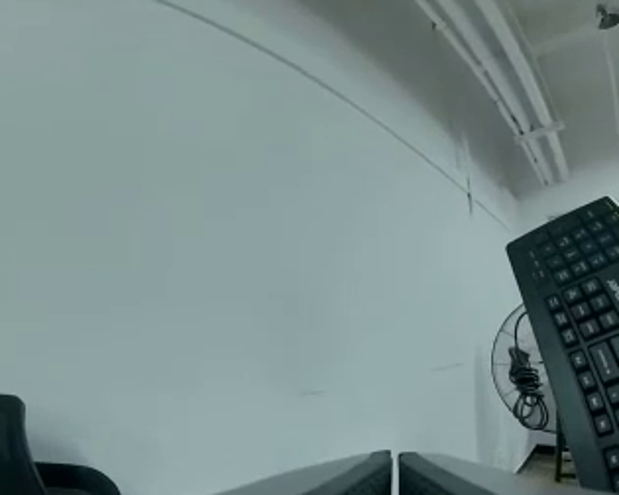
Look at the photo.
1. Does the point at (431, 234) appear deeper in the image than the point at (177, 362)? (yes/no)
Yes
2. Can you measure the point at (456, 59) to the point at (228, 480)?
Roughly 2987 mm.
3. The point at (281, 470) is how far from the point at (431, 234)?
I get 1102 mm.
4. The point at (456, 59) or the point at (417, 338): which one is farther away from the camera?
The point at (456, 59) is farther.
5. Quick one: depth of the point at (228, 480)?
I'd say 567 mm.
6. So is the point at (281, 470) further from the camera than 500 mm, would you say? (yes/no)
Yes
7. The point at (177, 362) from the point at (433, 262), distance?
Straight line: 1064 mm.
